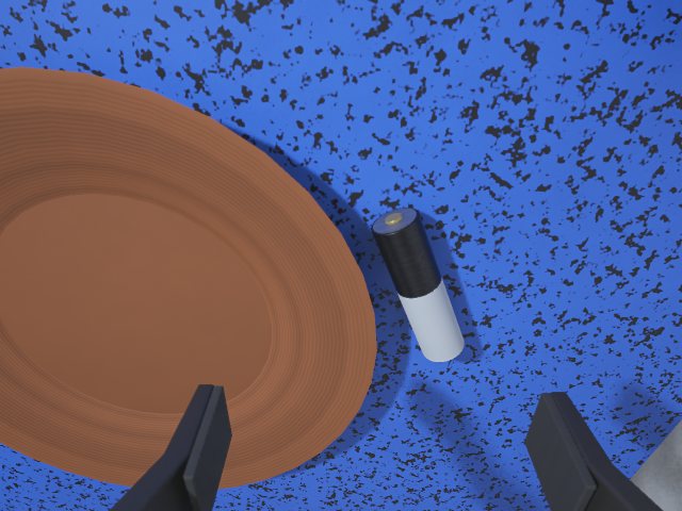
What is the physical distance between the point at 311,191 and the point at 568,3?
99 millimetres

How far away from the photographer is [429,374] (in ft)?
0.690

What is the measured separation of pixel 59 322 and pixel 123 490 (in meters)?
0.139

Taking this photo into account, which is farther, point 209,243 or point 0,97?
point 209,243

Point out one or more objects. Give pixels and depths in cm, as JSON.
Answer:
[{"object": "plate", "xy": [164, 285], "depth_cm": 18.4}, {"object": "battery", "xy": [418, 282], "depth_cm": 16.1}]

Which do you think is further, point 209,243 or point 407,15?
point 209,243

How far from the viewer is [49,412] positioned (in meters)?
0.221

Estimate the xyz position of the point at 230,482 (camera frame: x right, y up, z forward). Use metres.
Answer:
(-0.059, -0.121, 0.233)

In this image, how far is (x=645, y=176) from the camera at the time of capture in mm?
156

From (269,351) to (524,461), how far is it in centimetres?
15.6

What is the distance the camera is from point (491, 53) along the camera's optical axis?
0.450 feet

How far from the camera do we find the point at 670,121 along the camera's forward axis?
0.146 metres

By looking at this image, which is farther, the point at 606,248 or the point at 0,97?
the point at 606,248

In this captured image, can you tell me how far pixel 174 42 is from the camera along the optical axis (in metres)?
0.139

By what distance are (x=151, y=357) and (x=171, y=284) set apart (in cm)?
4.6

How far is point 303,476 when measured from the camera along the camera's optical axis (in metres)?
0.258

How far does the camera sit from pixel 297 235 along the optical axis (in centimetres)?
15.7

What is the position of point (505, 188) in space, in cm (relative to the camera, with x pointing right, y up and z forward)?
(6.0, 2.4, 16.0)
